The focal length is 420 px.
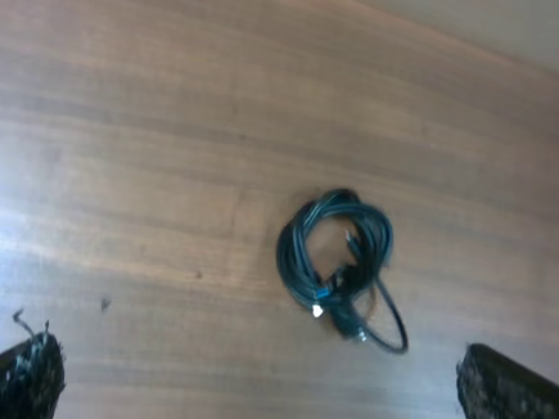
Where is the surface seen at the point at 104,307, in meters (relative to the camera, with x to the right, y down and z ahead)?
(-0.145, 0.081, 0.339)

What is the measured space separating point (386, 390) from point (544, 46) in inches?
19.60

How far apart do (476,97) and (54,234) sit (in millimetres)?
513

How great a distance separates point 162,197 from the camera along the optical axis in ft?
1.24

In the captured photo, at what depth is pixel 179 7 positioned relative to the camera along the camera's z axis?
0.44 m

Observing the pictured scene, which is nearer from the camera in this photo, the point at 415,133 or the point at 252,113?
the point at 252,113

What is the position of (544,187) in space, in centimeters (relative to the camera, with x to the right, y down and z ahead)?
(33.8, -2.9, 54.0)

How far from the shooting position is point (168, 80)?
413 millimetres

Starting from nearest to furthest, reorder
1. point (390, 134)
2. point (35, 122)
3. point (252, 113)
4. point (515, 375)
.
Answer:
point (515, 375), point (35, 122), point (252, 113), point (390, 134)

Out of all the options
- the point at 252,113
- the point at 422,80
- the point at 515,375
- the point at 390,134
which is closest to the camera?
the point at 515,375

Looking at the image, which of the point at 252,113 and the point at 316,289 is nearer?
the point at 316,289

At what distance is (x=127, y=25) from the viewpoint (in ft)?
1.36

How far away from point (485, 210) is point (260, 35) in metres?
0.33

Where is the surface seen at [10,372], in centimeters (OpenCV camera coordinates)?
(-4.9, 3.0, 7.4)

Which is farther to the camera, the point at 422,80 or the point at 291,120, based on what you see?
the point at 422,80

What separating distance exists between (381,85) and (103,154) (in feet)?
1.05

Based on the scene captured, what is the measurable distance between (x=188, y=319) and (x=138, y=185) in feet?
0.42

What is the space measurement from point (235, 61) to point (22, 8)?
0.21 metres

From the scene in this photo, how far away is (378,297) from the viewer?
0.42 m

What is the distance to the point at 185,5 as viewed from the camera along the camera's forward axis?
44.2 centimetres

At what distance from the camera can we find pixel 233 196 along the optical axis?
40.2 centimetres

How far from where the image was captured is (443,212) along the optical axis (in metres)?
0.48

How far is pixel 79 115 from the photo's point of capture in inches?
14.76
